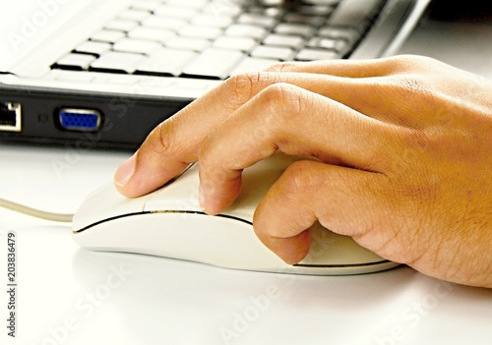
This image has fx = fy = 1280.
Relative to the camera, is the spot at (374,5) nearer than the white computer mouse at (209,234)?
no
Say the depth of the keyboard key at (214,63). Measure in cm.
54 centimeters
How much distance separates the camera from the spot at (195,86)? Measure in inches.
20 inches
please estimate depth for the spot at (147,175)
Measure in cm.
45 centimeters
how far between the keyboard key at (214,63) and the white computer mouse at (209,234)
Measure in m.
0.12 meters
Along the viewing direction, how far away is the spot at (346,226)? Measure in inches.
17 inches
